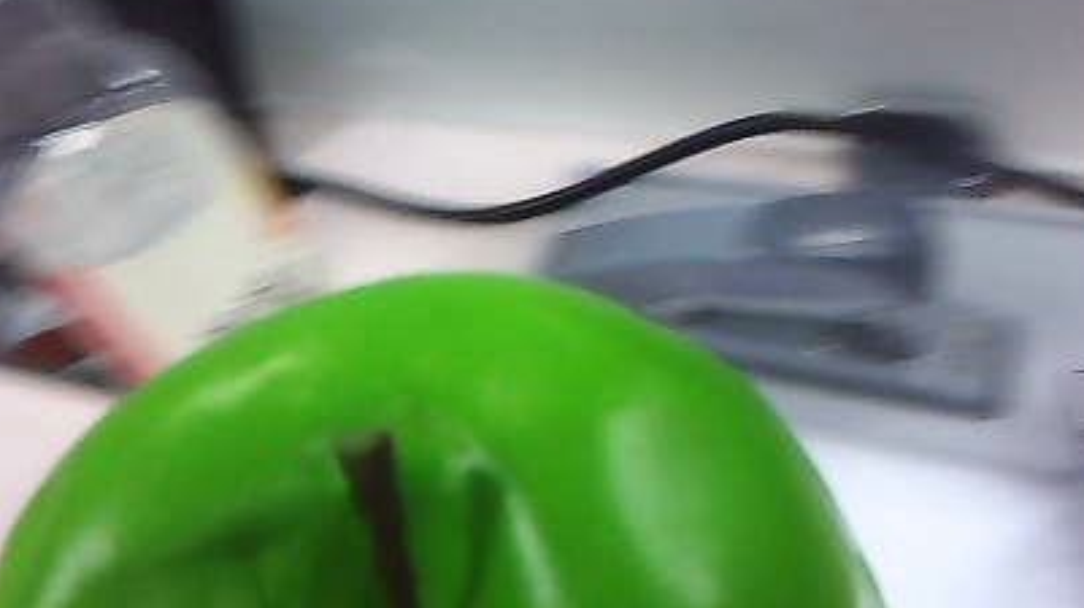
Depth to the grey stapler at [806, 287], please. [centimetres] I'd say 32.0 centimetres.
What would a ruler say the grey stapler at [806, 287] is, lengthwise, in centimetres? I'd say 12.4 centimetres.
